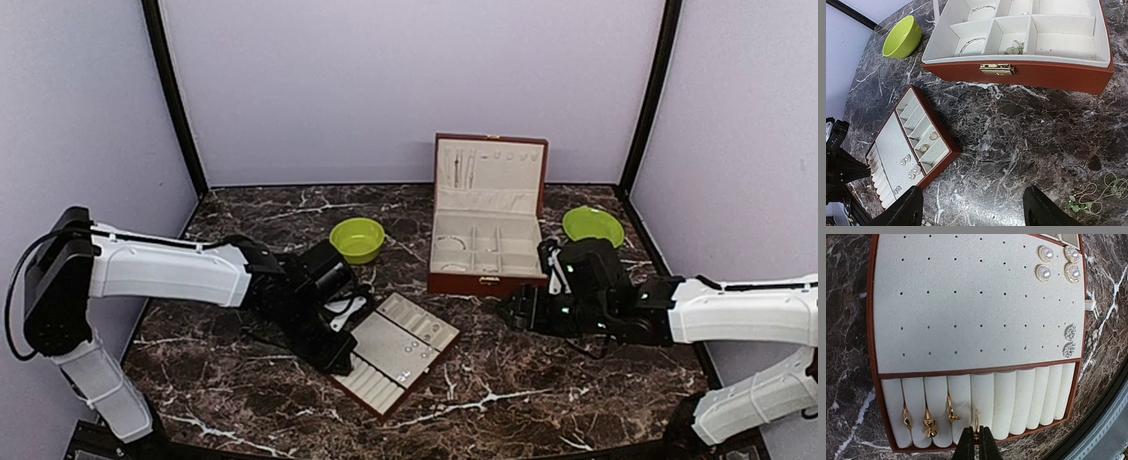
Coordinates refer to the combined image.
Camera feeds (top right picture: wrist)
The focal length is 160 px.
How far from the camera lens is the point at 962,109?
0.234 metres

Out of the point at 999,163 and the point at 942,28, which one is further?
the point at 942,28

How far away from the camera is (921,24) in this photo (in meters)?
0.368

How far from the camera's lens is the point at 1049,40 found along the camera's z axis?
0.605 ft

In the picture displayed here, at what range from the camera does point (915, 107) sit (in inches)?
10.22

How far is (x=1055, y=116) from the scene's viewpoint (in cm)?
16.8

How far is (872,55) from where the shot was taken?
19.94 inches

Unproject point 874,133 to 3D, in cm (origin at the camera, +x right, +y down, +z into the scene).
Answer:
(-24.6, 5.1, 35.3)

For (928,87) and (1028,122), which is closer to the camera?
(1028,122)

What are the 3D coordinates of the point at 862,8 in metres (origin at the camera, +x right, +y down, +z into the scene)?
(-0.522, -0.499, 0.529)

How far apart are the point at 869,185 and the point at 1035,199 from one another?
16.03 inches

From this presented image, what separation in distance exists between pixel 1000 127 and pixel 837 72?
2.515ft

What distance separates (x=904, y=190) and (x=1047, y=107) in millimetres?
240

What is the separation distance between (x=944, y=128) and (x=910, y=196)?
0.158 m

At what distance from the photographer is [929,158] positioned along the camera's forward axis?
220 millimetres

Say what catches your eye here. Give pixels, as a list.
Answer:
- beaded necklace (1089, 205)

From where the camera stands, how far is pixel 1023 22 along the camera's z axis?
0.608 feet

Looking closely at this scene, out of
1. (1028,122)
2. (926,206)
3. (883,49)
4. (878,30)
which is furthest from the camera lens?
(878,30)
